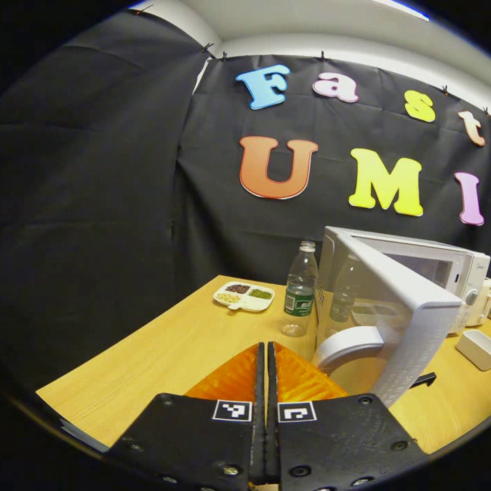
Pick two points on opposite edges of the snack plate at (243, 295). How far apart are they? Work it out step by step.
Real size ≈ 14.9 cm
Opposite edges: (215, 292), (270, 303)
Apparent size = √((270 − 215)² + (303 − 292)²) = 56 px
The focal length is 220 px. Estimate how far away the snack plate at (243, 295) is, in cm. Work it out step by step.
Depth = focal length × real size / apparent size = 220 × 14.9 / 56 = 58.5 cm
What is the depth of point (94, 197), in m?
0.459
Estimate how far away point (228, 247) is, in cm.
81.7
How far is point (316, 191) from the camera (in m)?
0.783
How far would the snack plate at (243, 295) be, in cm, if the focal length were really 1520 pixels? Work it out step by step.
Depth = focal length × real size / apparent size = 1520 × 14.9 / 56 = 404.4 cm
